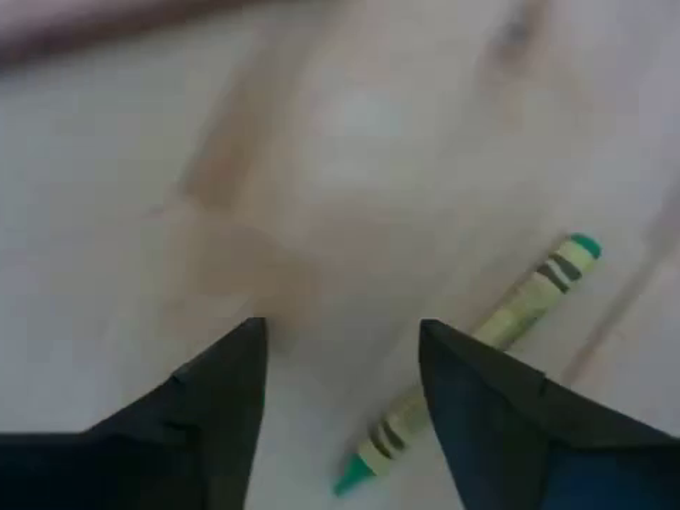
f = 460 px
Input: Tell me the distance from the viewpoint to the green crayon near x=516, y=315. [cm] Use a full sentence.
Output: The distance between the lens and the green crayon near x=516, y=315 is 12.6 cm.
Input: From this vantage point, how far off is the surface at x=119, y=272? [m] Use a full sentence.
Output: Looking through the camera, the surface at x=119, y=272 is about 0.098 m away.
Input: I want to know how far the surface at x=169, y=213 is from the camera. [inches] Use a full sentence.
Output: From where the picture was taken, the surface at x=169, y=213 is about 3.8 in away.
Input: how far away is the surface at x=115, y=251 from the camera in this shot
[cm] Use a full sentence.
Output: The surface at x=115, y=251 appears at a camera distance of 9.6 cm.
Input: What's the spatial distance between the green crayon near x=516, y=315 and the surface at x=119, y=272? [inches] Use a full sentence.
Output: The segment joining the green crayon near x=516, y=315 and the surface at x=119, y=272 has a length of 3.9 in.
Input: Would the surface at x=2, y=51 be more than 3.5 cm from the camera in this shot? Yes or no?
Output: Yes.
